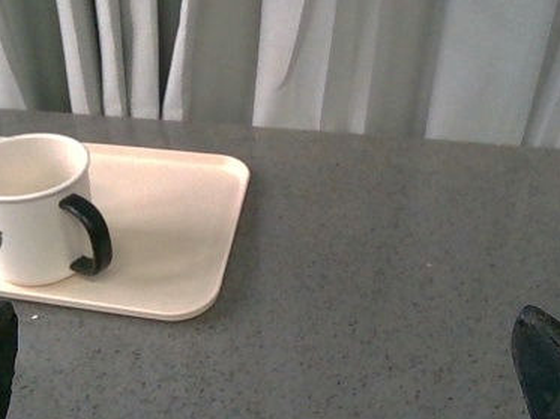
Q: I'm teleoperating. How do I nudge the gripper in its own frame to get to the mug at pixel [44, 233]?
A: 13.4 cm to the left, 17.6 cm down and 28.1 cm forward.
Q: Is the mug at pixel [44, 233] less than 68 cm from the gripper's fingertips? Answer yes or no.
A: Yes.
